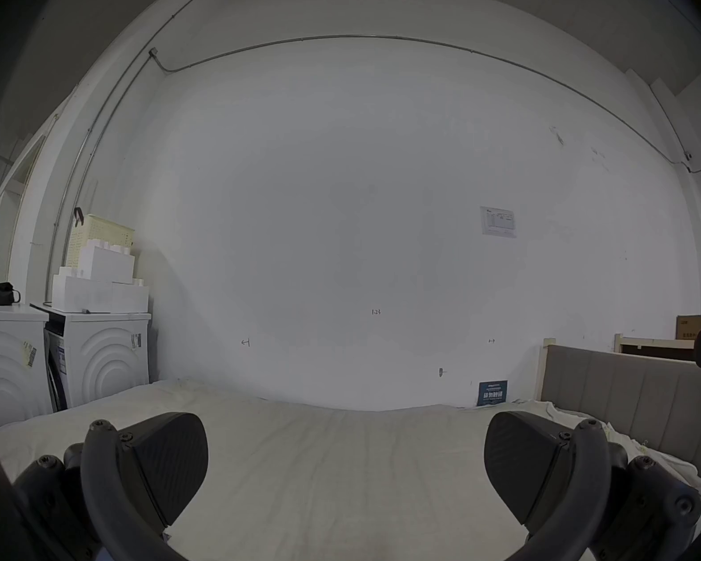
Input: What's the camera depth reading for point (x=293, y=378)?
Output: about 115.3 centimetres
Input: If I'm looking through this camera, how far away is point (x=174, y=303)?
Output: about 123.1 centimetres
Input: Work out how far point (x=212, y=274) is from point (x=428, y=319).
Output: about 115.0 centimetres
